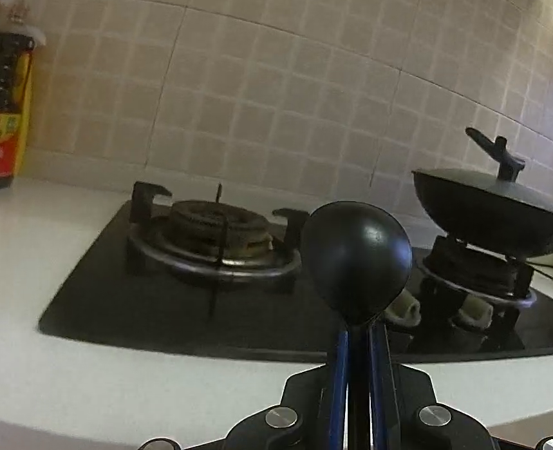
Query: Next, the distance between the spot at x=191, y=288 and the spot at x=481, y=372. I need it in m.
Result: Estimated: 0.280 m.
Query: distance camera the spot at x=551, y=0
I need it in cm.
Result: The depth is 77.1 cm.
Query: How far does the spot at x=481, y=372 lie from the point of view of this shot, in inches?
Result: That's 12.0 in.
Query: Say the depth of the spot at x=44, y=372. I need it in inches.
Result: I'd say 7.9 in.
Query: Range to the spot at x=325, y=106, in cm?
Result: Estimated at 75.6 cm.
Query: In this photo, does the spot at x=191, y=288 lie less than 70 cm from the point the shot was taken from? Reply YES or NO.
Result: YES.
